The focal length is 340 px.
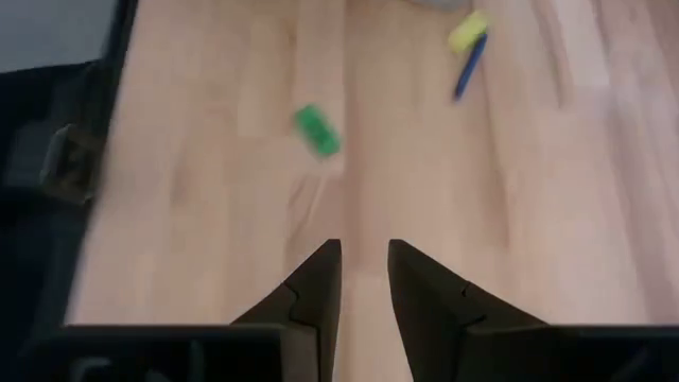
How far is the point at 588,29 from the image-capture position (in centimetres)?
36.3

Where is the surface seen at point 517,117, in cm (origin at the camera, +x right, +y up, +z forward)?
(16.9, 7.3, 32.1)

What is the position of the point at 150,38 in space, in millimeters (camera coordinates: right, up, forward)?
(-171, 141, 308)

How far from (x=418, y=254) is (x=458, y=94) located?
0.266 metres

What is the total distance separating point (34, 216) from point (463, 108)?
0.360 meters

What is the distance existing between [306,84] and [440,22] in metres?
0.157

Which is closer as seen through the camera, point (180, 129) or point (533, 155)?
point (180, 129)

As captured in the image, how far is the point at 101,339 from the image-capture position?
34 mm

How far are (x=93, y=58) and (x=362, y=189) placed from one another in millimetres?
260

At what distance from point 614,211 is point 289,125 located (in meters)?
0.298

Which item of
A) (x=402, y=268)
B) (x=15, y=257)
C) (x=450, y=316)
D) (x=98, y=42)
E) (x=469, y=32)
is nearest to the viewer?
(x=450, y=316)

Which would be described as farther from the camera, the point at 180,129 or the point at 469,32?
the point at 469,32

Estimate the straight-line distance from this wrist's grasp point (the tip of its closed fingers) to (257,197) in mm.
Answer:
182

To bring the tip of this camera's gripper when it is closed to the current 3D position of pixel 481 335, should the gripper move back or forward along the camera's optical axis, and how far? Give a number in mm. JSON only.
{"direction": "back", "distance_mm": 54}

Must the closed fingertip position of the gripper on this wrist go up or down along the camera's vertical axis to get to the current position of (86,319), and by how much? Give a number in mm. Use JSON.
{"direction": "down", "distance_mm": 69}

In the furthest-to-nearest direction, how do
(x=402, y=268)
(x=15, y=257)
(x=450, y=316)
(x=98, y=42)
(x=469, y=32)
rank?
1. (x=469, y=32)
2. (x=98, y=42)
3. (x=15, y=257)
4. (x=402, y=268)
5. (x=450, y=316)

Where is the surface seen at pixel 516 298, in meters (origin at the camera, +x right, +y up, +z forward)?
(0.141, -0.083, 0.270)

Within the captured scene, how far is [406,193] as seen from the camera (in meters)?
0.287

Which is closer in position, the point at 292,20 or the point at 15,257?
the point at 15,257

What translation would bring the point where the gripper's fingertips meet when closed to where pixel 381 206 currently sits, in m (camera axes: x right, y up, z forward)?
(0.025, 0.009, 0.173)

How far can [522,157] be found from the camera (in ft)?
1.012

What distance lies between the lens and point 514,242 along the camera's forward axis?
0.284m

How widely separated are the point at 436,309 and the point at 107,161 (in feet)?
0.950

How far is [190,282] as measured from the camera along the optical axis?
25.1cm

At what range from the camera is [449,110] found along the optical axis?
316mm

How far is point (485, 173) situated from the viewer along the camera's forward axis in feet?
0.985

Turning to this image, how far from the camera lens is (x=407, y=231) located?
0.278 metres
